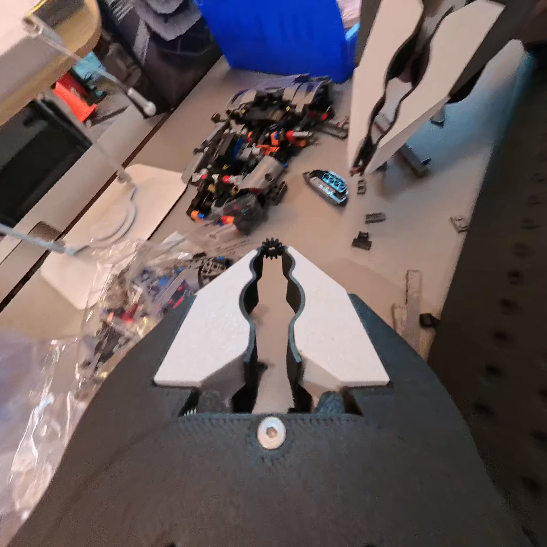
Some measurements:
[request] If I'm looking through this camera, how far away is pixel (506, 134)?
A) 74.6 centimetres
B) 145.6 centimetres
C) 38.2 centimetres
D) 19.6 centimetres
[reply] D
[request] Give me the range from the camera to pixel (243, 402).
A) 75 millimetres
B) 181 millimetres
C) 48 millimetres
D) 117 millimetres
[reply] B
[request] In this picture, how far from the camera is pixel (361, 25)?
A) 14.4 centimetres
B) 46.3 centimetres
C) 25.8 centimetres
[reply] A
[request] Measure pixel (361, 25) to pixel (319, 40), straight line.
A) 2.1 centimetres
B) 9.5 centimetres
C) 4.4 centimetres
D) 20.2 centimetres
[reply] D
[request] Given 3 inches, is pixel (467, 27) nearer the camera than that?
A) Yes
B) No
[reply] B
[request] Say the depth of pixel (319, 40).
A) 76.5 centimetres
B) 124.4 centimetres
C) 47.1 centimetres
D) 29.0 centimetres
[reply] D
